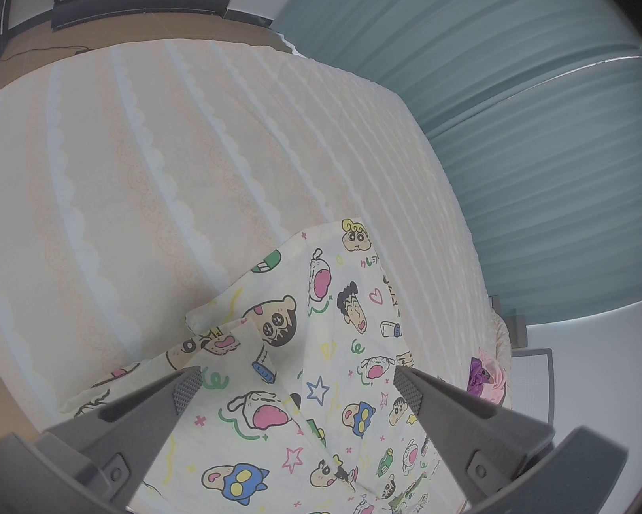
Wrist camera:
Input: Guess how far the spot at pixel column 414, row 435 is from the lens.
[1] 14.4 cm
[2] 50.9 cm
[3] 27.0 cm
[4] 7.6 cm
Output: 3
Input: In terms of distance from the camera, does the spot at pixel column 476, row 353 exceed the spot at pixel column 133, row 249?
[1] No
[2] Yes
Output: 2
Input: Find which of the spot at pixel column 123, row 316 and the spot at pixel column 439, row 145 lies farther from the camera.
[1] the spot at pixel column 439, row 145
[2] the spot at pixel column 123, row 316
Output: 1
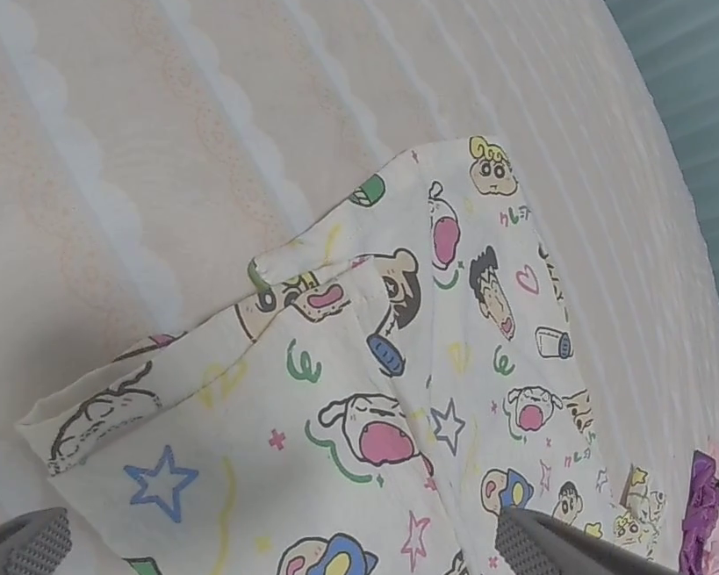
Input: Guess how far the spot at pixel column 419, row 16 is from the lens.
[1] 32.8 cm
[2] 19.5 cm
[3] 11.6 cm
Output: 1
Input: In terms of distance from the camera, does the spot at pixel column 234, row 377 exceed the spot at pixel column 134, row 452?
[1] No
[2] Yes
Output: 2
Input: Find which of the spot at pixel column 480, row 207 and the spot at pixel column 174, row 463 lies farther from the camera.
[1] the spot at pixel column 480, row 207
[2] the spot at pixel column 174, row 463
Output: 1
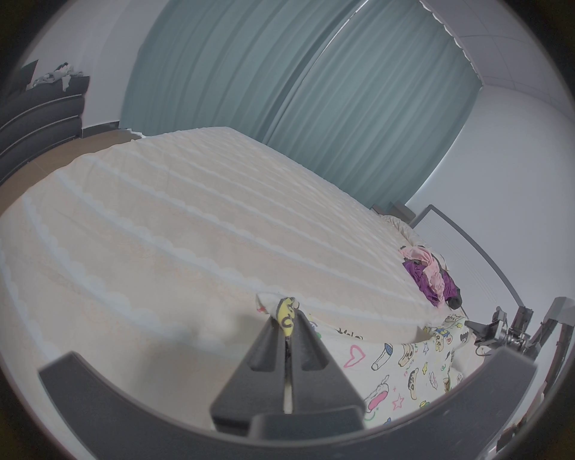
Input: Guess how far the spot at pixel column 186, row 128 is from the lens.
[1] 29.6 cm
[2] 218.4 cm
[3] 112.2 cm
[4] 57.7 cm
Output: 3
Input: In terms of distance from the camera, does the spot at pixel column 169, row 150 exceed the spot at pixel column 242, row 267?
[1] Yes
[2] No
Output: 1
Input: Find which of the spot at pixel column 240, row 229 and the spot at pixel column 394, row 222 lies farther from the camera.
[1] the spot at pixel column 394, row 222
[2] the spot at pixel column 240, row 229
Output: 1
